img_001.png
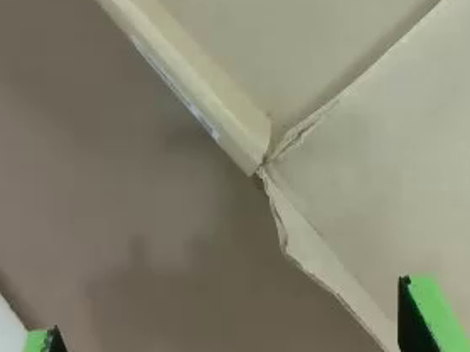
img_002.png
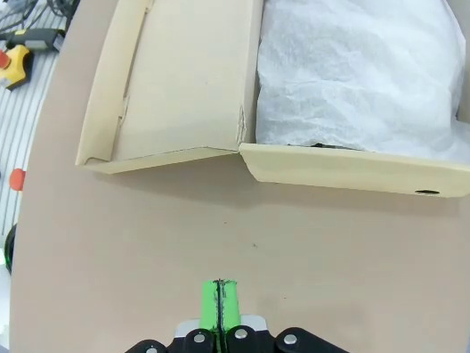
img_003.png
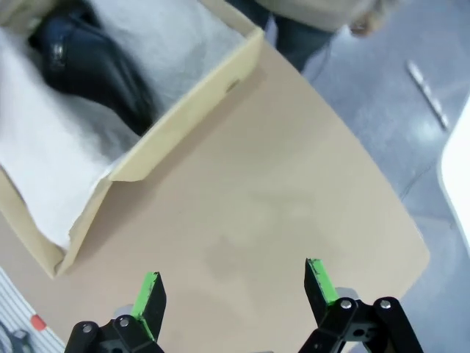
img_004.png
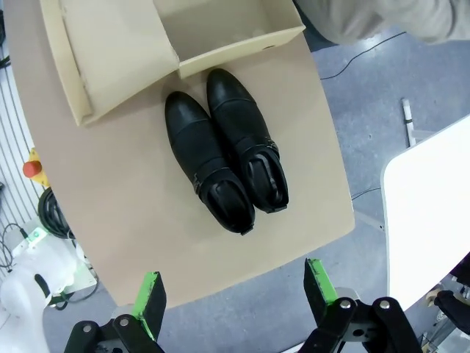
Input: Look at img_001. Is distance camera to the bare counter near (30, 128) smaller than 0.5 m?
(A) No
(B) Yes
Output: (B)
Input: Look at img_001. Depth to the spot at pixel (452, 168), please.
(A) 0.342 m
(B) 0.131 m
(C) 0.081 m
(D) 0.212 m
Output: (D)
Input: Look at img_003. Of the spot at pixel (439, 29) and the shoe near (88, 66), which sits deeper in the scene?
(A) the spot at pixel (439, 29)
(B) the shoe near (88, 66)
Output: (A)
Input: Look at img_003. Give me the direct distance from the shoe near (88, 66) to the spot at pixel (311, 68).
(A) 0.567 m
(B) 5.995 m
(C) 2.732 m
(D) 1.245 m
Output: (D)
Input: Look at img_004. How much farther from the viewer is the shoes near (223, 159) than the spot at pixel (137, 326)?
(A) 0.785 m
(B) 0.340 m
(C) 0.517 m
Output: (B)
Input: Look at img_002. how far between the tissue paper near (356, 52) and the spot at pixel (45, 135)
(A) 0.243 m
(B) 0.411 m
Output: (B)
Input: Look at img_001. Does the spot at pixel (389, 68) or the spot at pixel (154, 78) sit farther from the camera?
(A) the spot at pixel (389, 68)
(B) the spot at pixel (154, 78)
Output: (B)
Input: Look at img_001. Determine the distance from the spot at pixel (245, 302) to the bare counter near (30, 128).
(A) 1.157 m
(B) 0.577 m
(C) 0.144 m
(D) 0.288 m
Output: (C)
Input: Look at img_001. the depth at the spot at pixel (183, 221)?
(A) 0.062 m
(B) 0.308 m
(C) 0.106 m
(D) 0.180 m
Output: (B)
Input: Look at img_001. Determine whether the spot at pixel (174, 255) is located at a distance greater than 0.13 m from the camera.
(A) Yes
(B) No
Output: (A)
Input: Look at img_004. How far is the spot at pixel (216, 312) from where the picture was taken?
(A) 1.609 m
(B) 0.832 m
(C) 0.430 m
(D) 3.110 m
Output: (A)
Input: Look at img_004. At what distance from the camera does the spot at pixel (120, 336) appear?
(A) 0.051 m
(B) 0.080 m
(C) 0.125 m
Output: (B)
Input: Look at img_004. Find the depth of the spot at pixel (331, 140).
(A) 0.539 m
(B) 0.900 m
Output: (A)
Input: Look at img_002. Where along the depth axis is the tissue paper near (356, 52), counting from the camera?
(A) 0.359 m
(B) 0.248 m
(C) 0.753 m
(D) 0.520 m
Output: (B)
